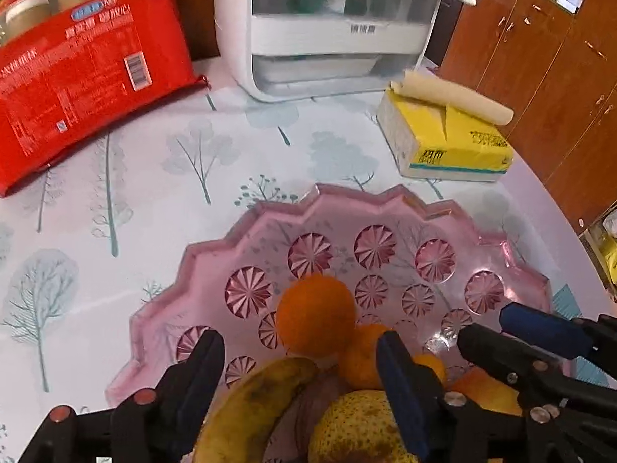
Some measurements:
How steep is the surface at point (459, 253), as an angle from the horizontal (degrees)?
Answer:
~50 degrees
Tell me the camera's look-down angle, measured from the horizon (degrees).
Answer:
~55 degrees
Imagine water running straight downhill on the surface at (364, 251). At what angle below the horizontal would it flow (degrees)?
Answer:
~45 degrees
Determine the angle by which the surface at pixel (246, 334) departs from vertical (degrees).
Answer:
~51 degrees
